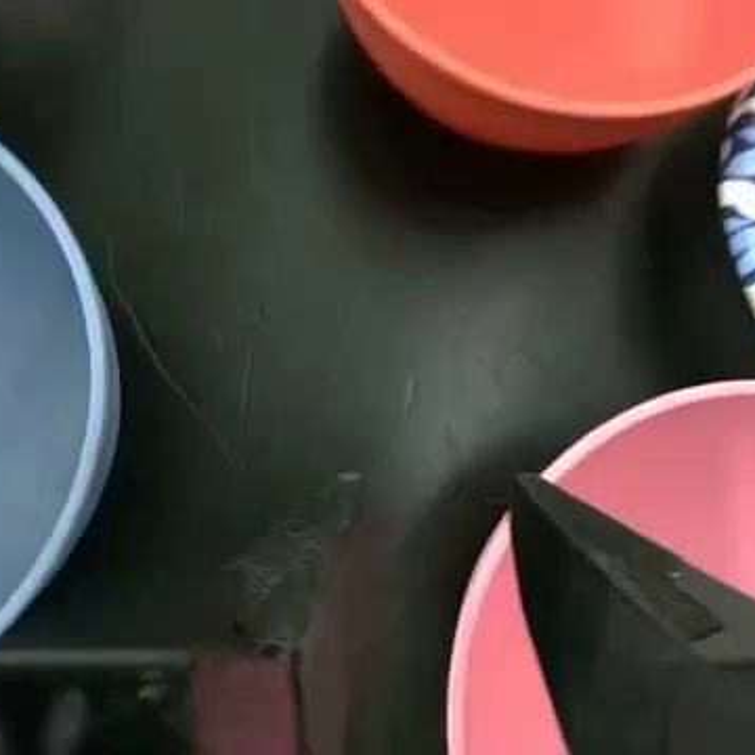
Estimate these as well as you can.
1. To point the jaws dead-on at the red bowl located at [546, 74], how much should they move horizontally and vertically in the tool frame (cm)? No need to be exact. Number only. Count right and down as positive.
[+4, -8]
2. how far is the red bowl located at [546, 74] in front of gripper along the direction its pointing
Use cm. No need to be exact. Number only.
15
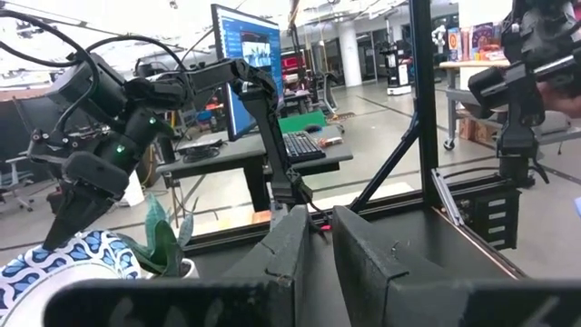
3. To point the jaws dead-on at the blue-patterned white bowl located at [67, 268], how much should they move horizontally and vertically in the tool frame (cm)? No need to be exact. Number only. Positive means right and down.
[-28, +17]
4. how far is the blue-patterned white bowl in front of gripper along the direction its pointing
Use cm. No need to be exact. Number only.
18
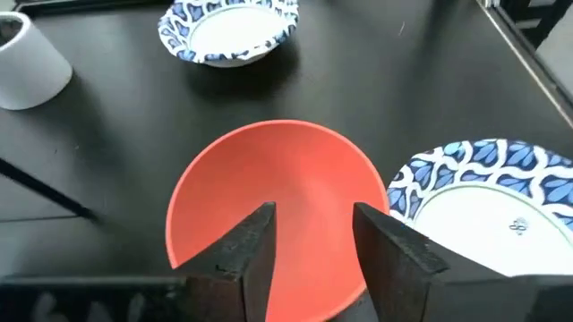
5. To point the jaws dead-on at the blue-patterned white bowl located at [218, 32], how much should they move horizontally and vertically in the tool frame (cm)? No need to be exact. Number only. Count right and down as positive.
[-11, -9]
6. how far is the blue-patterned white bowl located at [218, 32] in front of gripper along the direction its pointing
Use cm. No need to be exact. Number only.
36
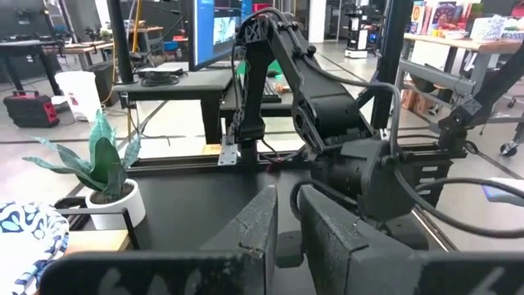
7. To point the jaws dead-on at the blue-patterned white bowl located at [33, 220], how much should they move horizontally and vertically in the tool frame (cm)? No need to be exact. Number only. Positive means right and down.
[-26, +12]
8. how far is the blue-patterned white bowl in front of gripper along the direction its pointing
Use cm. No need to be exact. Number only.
15
